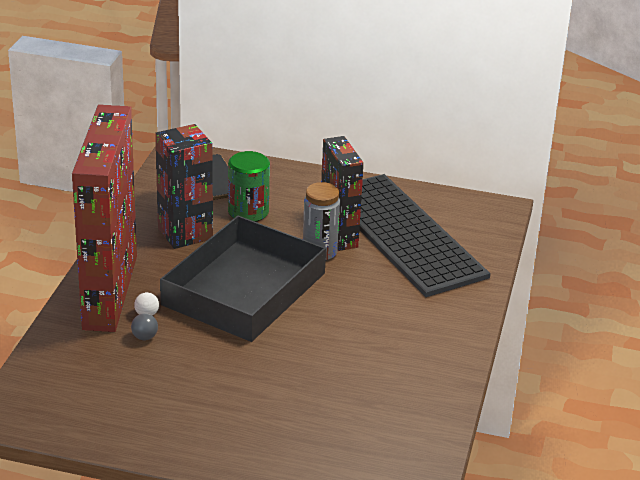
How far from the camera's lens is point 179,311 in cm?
243.3

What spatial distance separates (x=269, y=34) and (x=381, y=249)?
549 mm

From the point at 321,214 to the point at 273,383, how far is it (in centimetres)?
35.0

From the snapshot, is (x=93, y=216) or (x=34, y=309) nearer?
(x=93, y=216)

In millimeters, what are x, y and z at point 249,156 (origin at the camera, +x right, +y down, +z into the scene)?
(-125, -149, 2641)

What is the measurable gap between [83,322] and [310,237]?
42.1 centimetres

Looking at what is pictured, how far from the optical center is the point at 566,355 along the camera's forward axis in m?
3.537

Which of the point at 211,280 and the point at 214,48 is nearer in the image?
the point at 211,280

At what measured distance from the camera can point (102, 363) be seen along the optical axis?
7.605 feet

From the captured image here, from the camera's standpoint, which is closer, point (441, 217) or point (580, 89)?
point (441, 217)

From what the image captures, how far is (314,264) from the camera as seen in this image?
98.12 inches

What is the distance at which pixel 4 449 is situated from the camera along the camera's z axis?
2.159m

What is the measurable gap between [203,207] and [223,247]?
77 millimetres

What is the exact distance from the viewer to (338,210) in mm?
2529

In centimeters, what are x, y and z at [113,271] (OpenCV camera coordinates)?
(-32.3, 4.9, 232.6)

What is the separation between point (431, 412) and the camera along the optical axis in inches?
88.60

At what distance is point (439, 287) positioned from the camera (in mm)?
2498
